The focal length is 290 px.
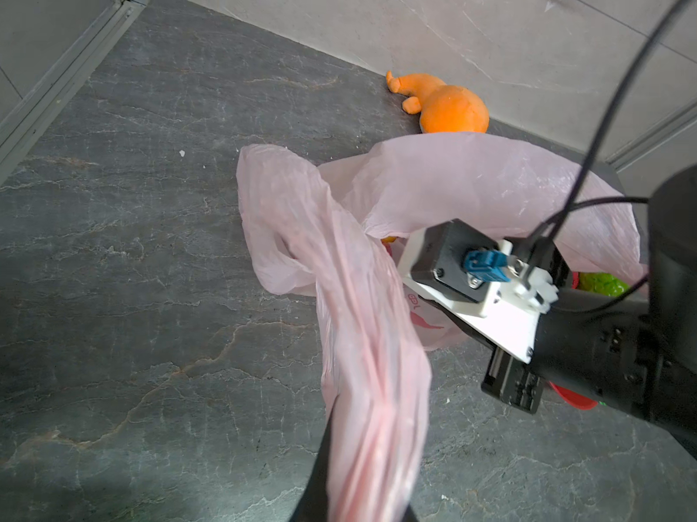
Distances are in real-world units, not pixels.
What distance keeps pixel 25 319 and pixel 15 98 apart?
1.074ft

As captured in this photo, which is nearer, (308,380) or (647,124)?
(308,380)

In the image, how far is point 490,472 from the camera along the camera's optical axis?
355 mm

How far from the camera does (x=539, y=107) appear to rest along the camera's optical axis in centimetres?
66.9

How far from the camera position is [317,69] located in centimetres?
55.3

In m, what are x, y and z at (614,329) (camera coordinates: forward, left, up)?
(0.148, -0.135, -0.032)

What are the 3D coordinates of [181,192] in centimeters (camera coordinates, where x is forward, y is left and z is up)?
(37.9, 21.5, 8.4)

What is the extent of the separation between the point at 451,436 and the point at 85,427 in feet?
1.219

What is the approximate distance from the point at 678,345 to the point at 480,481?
312 millimetres

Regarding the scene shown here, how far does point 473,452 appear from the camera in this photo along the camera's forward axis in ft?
1.176

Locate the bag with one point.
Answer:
(370, 361)

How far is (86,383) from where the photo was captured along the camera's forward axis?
28.1 centimetres

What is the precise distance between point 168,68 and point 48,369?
16.31 inches

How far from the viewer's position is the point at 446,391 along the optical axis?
1.240ft

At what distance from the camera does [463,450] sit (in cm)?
35.6

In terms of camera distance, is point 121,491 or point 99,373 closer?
point 121,491

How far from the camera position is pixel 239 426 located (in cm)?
30.2

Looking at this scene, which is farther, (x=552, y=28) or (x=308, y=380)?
(x=552, y=28)
